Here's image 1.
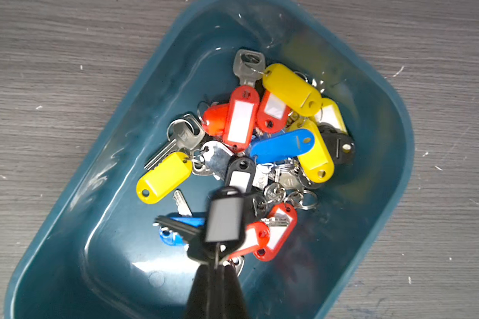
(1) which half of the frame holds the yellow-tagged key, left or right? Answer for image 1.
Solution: Left
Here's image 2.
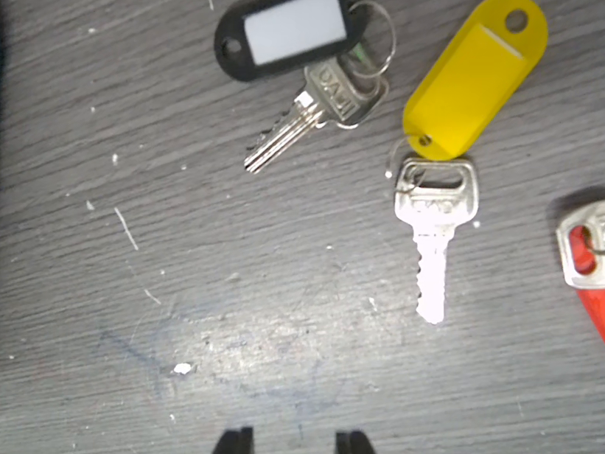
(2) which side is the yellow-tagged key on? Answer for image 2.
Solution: Right
